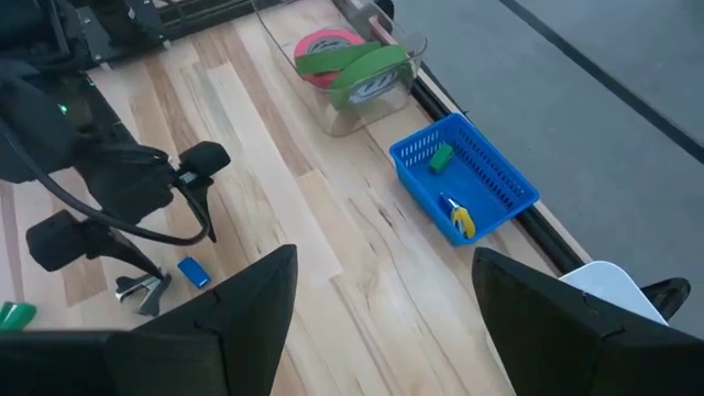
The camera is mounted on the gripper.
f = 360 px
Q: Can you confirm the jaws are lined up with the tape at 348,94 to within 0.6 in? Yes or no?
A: No.
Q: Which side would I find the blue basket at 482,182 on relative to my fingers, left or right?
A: Right.
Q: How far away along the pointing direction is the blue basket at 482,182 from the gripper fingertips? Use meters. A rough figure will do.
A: About 0.36 m.
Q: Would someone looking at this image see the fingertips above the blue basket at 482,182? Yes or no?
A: No.
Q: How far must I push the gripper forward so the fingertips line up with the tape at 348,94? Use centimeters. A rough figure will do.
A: About 39 cm.
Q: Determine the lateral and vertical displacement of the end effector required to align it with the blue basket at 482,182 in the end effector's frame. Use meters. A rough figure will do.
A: Right 0.16 m; down 0.09 m.
